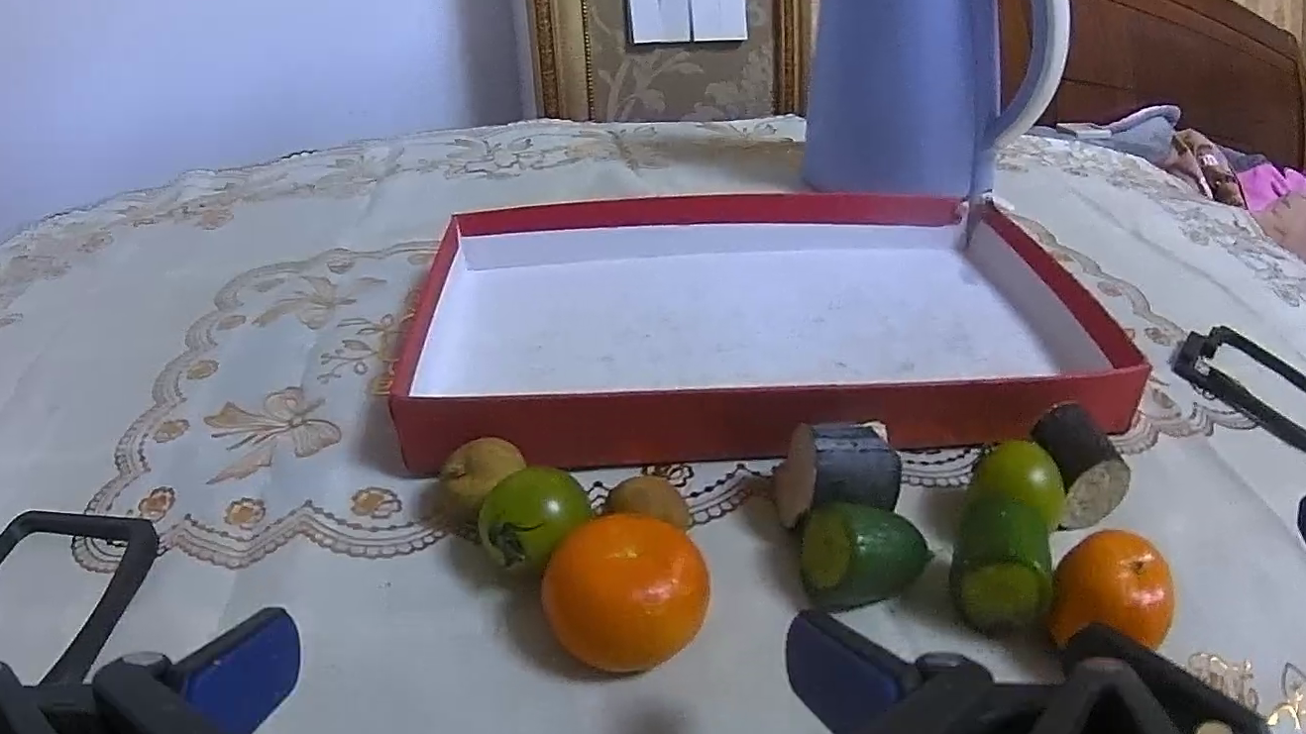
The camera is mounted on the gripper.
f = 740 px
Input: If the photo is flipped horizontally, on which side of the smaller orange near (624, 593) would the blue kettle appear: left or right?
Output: left
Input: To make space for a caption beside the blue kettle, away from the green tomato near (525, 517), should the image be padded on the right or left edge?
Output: right
